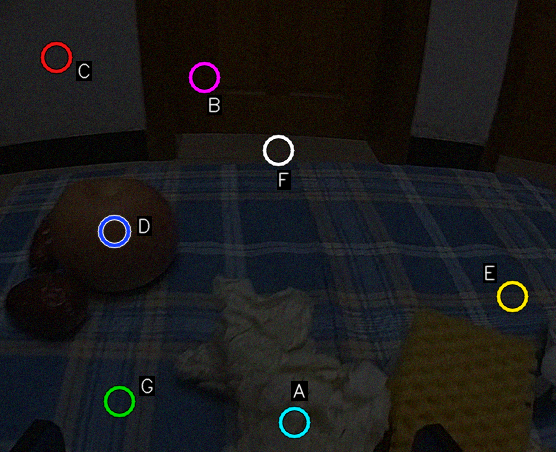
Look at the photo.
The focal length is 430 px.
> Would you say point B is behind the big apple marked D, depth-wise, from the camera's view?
Yes
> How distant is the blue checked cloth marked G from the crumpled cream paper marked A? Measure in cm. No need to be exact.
10
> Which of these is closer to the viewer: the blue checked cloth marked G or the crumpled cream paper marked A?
crumpled cream paper
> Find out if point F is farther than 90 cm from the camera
Yes
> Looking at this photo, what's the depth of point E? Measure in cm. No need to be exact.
26
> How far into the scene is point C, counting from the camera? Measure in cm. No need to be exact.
128
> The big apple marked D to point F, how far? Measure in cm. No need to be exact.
148
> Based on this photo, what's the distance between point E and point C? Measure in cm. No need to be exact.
151
